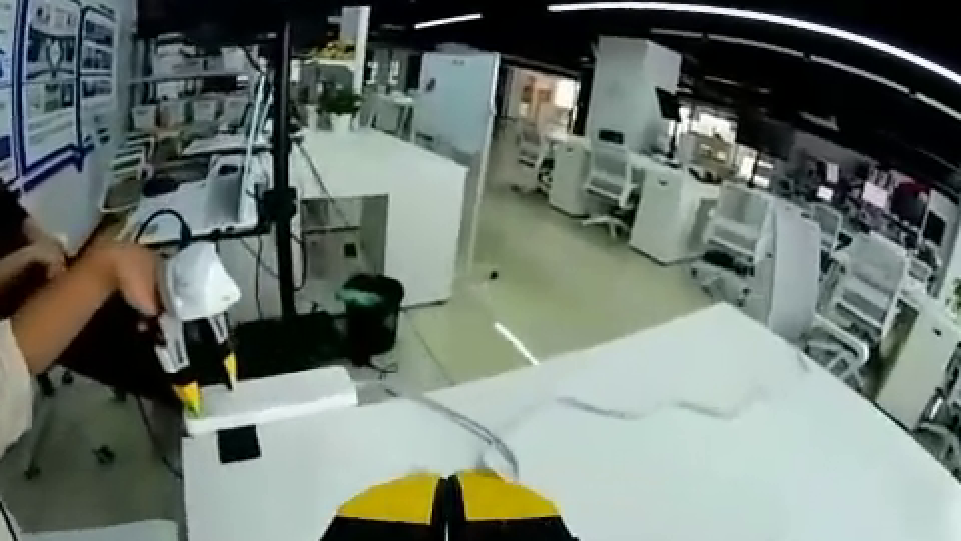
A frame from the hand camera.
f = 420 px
> With an aperture of 18 cm, is the gripper too narrow for the black bin near (371, 295)? Write 1 for yes and 0 for no.
1
> Is the black bin near (371, 295) supposed to come closer to the camera or go farther from the camera to get to the black stand pole near (285, 201)?
closer
> Right or left: which way would the black stand pole near (285, 201) need to move to be horizontally centred in the frame?
right
> Which way, up or down in the image, would the black bin near (371, 295) have to slide to end up at the black stand pole near (285, 201)?
up
